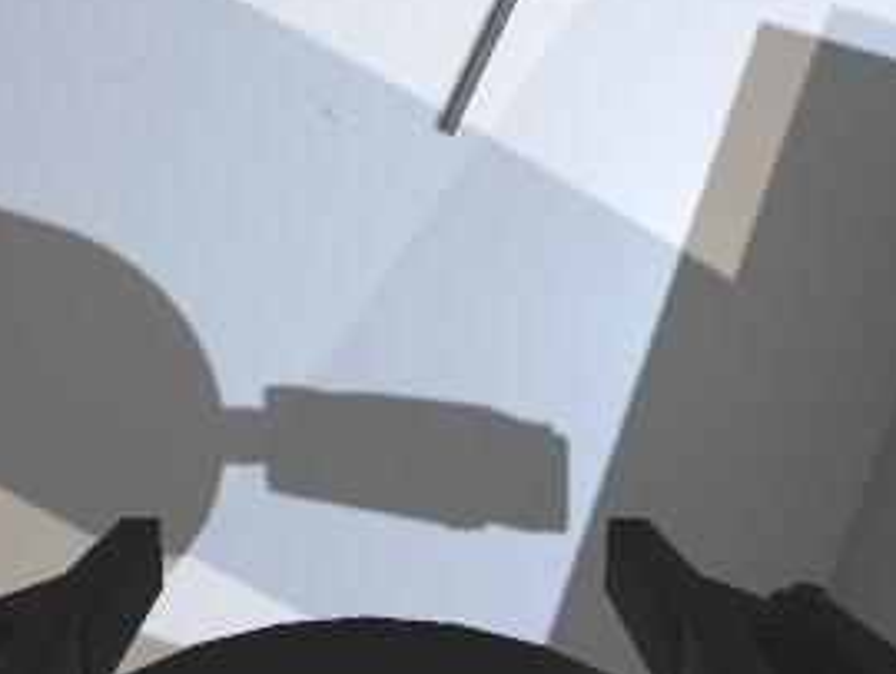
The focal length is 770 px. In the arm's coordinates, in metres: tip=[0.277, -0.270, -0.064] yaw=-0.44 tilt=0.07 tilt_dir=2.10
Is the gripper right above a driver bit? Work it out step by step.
Driver bit: at (489, 38)
Spot straight below the gripper: (390, 511)
Gap right in the picture ~ 0.021 m
Gap up in the picture ~ 0.097 m
Picture right, in the arm's axes = (cos(yaw), sin(yaw)) = (cos(-0.44), sin(-0.44)) = (0.905, -0.426)
Picture up, in the arm's axes = (-sin(yaw), cos(yaw)) = (0.426, 0.905)
Move = gap right * picture right + gap up * picture up = 0.021 * (0.905, -0.426) + 0.097 * (0.426, 0.905) = (0.060, 0.079) m
Goal = tip + move = (0.277, -0.270) + (0.060, 0.079) = (0.337, -0.191) m
Length of the move = sqrt(0.060**2 + 0.079**2) = 0.099 m
Lined up (within 0.02 m)? 0.099 >= 0.02, so no
